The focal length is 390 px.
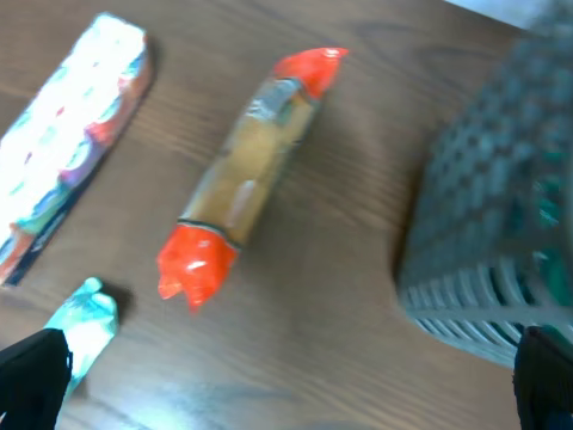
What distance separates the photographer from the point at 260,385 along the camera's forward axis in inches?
14.13

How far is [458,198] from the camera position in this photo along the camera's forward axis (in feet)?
0.967

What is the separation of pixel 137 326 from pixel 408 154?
1.136 feet

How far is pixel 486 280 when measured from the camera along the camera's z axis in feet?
0.746

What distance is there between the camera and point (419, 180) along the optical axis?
0.451m

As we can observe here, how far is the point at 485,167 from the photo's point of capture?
0.266 metres

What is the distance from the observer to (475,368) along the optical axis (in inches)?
15.67

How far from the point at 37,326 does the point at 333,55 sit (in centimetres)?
39.4

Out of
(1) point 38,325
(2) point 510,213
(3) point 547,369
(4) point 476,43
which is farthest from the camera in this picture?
(4) point 476,43

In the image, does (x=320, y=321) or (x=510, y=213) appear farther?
(x=320, y=321)

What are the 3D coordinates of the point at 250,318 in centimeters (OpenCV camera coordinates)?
(-3.6, 10.0, 37.4)

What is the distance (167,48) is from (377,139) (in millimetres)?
269

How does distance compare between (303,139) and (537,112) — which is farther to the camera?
(303,139)

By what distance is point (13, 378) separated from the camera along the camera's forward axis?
7.5 centimetres

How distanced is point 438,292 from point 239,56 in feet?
1.126

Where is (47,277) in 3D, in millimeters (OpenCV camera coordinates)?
(-229, 60, 352)

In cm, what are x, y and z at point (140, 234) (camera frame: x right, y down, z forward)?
(-14.8, 2.0, 38.0)

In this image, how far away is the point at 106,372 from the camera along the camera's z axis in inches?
13.35

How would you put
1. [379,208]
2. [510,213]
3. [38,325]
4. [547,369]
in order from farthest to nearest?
[379,208] → [38,325] → [510,213] → [547,369]

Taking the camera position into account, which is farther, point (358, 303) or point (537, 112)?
point (358, 303)

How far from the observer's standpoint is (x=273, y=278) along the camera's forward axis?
0.390 meters

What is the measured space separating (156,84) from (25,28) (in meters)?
0.171

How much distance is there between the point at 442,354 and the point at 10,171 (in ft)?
1.426
